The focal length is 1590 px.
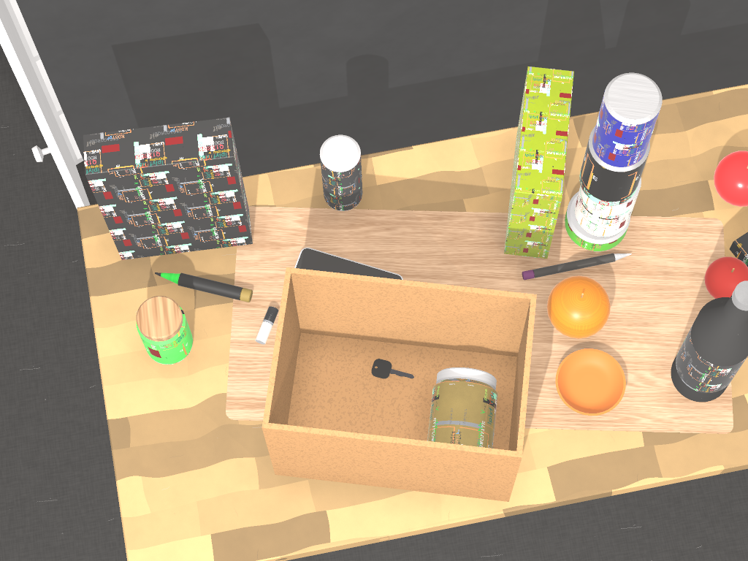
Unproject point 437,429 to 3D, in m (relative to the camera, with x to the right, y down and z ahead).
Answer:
(0.079, 0.186, 1.976)

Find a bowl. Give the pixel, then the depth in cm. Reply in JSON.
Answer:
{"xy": [590, 382], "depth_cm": 206.8}

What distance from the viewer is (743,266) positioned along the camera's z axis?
207.6cm

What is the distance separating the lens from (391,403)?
2062 millimetres

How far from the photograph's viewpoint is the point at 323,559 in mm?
2862

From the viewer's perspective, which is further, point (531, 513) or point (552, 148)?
point (531, 513)

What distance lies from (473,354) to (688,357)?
0.28 m

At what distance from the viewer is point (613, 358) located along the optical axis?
6.775ft

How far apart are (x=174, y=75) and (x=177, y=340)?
45.5 cm

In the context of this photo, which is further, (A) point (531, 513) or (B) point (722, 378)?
(A) point (531, 513)

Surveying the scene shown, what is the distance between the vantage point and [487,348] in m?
2.07

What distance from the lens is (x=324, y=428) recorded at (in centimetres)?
205.1

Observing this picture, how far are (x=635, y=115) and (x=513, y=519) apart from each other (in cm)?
125.8

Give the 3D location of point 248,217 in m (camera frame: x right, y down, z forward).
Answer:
(-0.167, -0.084, 2.122)

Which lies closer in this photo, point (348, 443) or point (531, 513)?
point (348, 443)

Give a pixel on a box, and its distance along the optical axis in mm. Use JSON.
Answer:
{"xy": [169, 188], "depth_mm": 1951}

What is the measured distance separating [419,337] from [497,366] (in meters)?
0.11

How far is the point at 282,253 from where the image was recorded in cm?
214.3

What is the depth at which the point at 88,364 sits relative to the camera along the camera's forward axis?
3.00m
